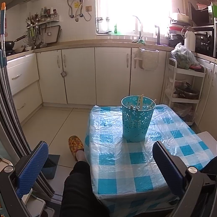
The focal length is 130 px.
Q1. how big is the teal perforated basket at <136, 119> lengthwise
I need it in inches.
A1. About 7.6 inches

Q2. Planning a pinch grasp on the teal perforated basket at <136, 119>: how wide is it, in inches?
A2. About 4.4 inches

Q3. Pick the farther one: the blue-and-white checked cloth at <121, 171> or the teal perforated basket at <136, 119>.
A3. The teal perforated basket

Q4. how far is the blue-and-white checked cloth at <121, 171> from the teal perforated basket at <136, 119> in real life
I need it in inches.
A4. About 7.3 inches

